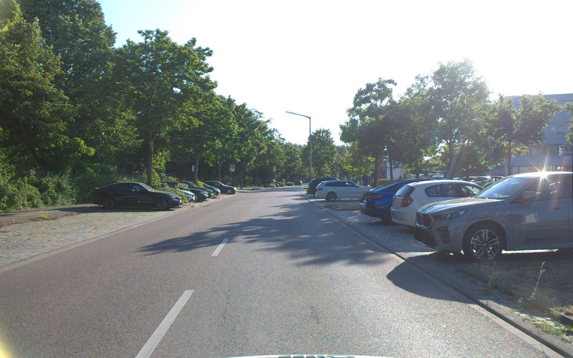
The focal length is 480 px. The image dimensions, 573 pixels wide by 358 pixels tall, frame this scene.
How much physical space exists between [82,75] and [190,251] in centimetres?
2775

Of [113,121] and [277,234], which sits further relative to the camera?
[113,121]

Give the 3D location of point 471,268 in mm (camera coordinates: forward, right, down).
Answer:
(7877, 2945, 1433)

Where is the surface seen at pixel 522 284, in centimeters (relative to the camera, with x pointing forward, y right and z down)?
(668, 320, 143)

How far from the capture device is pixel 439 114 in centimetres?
2687

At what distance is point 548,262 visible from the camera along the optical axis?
8343 mm

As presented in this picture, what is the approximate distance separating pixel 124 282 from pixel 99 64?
29301 millimetres

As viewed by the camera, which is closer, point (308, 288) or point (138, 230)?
point (308, 288)

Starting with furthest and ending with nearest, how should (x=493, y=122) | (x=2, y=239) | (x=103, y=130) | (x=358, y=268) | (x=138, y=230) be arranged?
(x=103, y=130) → (x=493, y=122) → (x=138, y=230) → (x=2, y=239) → (x=358, y=268)

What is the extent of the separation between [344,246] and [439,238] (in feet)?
9.60

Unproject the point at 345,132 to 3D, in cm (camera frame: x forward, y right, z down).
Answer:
(2653, 300, -227)

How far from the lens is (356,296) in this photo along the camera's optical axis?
646 cm

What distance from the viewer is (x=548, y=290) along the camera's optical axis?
6.25 m

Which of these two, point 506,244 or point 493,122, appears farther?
point 493,122

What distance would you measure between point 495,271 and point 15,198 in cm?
2216

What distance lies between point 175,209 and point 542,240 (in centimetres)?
2292

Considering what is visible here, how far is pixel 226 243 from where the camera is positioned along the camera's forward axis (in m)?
11.5

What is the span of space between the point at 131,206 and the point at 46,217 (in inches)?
220

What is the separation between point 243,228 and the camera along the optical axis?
15.5 m

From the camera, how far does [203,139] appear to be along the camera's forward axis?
1662 inches

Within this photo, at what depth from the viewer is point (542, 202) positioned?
28.6ft

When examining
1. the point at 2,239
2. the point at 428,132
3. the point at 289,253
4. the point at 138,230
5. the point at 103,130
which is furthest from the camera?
the point at 103,130

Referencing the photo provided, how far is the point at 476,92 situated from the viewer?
94.0 feet
